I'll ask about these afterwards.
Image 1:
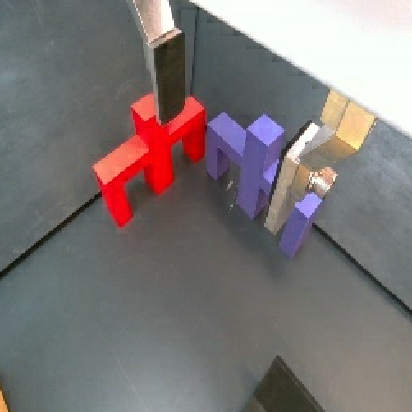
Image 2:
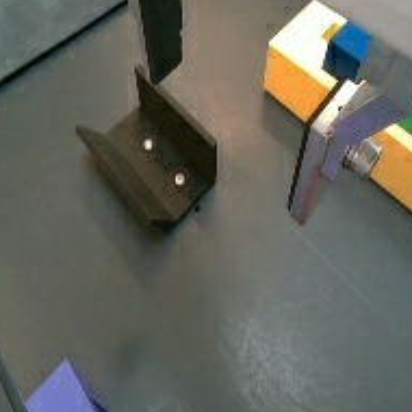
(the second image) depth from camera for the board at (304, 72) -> Seen from the camera, the board at (304, 72) lies at a depth of 14.2 inches.
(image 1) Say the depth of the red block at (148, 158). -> The red block at (148, 158) has a depth from the camera of 12.8 inches.
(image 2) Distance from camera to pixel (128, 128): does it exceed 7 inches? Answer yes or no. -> yes
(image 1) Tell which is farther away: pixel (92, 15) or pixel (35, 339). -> Between pixel (92, 15) and pixel (35, 339), the greater distance from the camera belongs to pixel (92, 15).
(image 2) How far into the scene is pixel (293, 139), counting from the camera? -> Pixel (293, 139) appears at a camera distance of 15.3 inches.
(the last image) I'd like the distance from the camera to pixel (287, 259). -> From where the picture was taken, pixel (287, 259) is about 12.8 inches away.
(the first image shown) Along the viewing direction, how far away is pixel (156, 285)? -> The camera is separated from pixel (156, 285) by 12.2 inches.
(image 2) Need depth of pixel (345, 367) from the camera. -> The range from the camera to pixel (345, 367) is 11.2 inches.
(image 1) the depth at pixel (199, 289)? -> From where the picture was taken, pixel (199, 289) is about 12.1 inches away.
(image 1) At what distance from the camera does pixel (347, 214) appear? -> Pixel (347, 214) has a depth from the camera of 12.9 inches.
